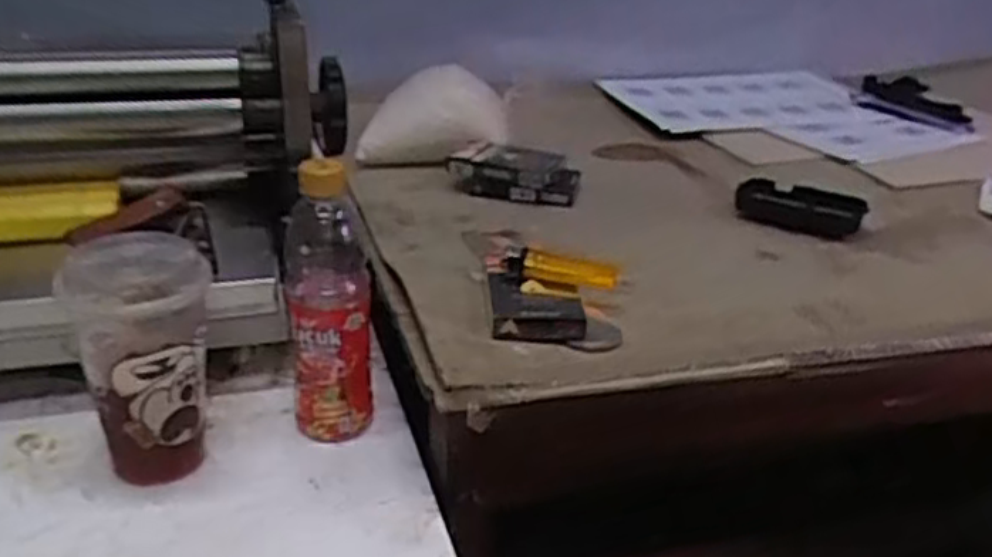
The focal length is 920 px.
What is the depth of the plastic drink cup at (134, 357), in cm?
59.0
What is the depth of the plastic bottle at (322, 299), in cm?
62.3
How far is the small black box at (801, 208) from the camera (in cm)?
81.1
